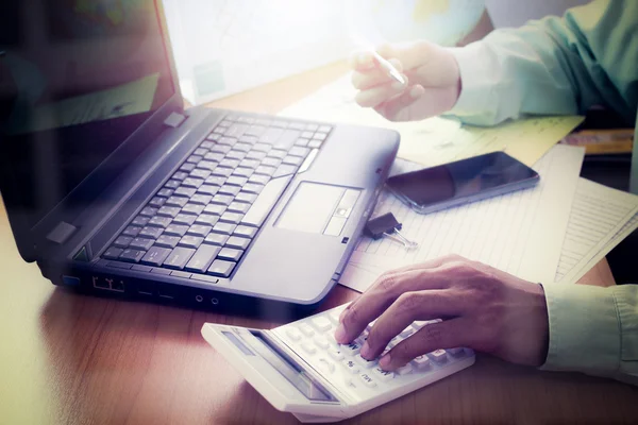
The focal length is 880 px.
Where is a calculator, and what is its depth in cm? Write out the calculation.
Position in the image: (325, 367)
Opposite edges: (204, 337), (470, 364)
Size in pixels = sqrt((470 - 204)**2 + (364 - 337)**2) = 267 px
Actual size ~ 18.0 cm
Distance from the camera = focal length * actual size / size in pixels = 880 * 18.0 / 267 = 59.3 cm
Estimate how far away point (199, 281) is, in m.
0.64
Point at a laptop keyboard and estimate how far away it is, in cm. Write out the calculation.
Position in the image: (217, 198)
Opposite edges: (136, 268), (313, 123)
Size in pixels = sqrt((313 - 136)**2 + (268 - 123)**2) = 229 px
Actual size ~ 18.7 cm
Distance from the camera = focal length * actual size / size in pixels = 880 * 18.7 / 229 = 71.9 cm
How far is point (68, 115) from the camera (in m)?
0.69
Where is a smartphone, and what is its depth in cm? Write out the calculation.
Position in the image: (462, 182)
Opposite edges: (392, 192), (535, 171)
Size in pixels = sqrt((535 - 392)**2 + (192 - 171)**2) = 145 px
Actual size ~ 12.8 cm
Distance from the camera = focal length * actual size / size in pixels = 880 * 12.8 / 145 = 77.7 cm
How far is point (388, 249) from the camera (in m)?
0.71
